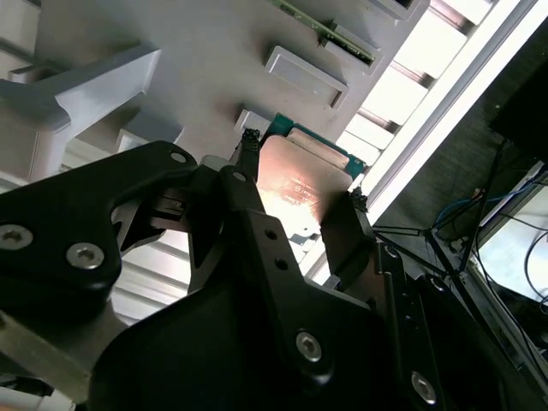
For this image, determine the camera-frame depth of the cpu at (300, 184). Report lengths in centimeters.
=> 14.6 centimeters
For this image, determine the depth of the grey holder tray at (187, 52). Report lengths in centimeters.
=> 23.0 centimeters
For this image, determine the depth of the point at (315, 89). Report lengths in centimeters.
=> 23.2 centimeters
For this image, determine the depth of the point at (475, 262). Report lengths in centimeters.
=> 109.6 centimeters
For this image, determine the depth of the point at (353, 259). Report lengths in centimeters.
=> 12.6 centimeters
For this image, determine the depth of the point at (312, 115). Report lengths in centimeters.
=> 25.1 centimeters
